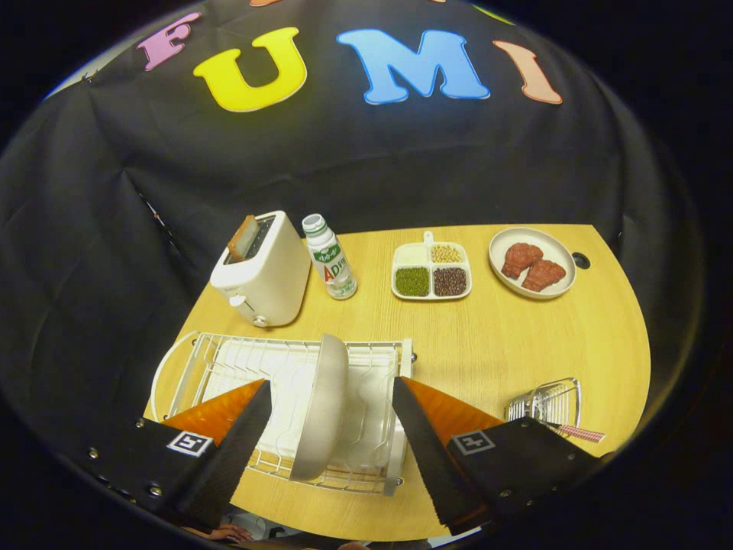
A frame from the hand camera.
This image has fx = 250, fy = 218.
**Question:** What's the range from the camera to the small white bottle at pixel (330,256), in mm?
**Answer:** 404 millimetres.

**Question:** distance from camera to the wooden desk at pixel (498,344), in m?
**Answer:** 0.362 metres.

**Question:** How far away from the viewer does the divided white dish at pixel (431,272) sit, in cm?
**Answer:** 48.6 centimetres.

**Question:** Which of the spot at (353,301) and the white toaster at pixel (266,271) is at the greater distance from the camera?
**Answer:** The spot at (353,301).

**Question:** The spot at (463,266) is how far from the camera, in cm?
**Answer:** 48.4 centimetres.

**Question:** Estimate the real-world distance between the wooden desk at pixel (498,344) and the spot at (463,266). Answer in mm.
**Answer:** 193 millimetres.

